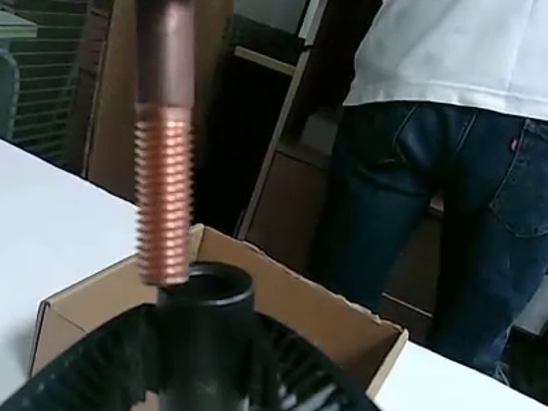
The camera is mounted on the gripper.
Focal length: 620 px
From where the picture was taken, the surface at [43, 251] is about 424 millimetres away.
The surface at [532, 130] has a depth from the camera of 787 millimetres.
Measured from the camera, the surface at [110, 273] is 331 millimetres away.
